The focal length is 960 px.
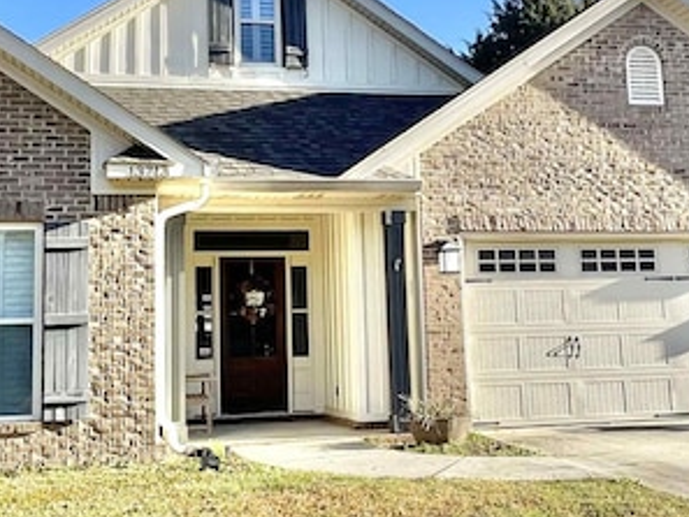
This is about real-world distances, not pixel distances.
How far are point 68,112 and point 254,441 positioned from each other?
4.07 meters

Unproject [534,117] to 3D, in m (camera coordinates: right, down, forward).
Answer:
(2.33, -1.74, 11.61)

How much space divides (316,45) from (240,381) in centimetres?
480

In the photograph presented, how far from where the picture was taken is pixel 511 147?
11500 millimetres

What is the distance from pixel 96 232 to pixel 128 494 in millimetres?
2535

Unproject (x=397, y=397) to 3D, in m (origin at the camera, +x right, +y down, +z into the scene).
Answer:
(0.60, 1.54, 11.00)

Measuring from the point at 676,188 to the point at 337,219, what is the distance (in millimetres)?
4241

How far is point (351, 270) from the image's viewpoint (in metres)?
11.7

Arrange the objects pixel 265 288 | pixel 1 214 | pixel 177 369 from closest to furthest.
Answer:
pixel 1 214 < pixel 177 369 < pixel 265 288

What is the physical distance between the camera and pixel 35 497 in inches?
293

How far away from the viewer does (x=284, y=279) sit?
12810 mm

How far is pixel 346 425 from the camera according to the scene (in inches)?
462

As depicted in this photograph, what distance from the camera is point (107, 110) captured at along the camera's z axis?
8570 millimetres

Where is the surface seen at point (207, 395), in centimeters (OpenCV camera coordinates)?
(-171, 168, 1218)

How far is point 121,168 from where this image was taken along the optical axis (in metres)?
8.65

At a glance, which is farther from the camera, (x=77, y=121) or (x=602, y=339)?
(x=602, y=339)

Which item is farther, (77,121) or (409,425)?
(409,425)

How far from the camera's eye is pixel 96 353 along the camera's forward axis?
28.8 ft

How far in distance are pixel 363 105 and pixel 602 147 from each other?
3.31m

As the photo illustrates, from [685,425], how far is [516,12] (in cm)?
1280

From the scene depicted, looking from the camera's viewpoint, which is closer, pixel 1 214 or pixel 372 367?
pixel 1 214

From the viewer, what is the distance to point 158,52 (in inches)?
511

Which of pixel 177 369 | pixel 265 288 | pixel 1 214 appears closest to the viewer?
pixel 1 214
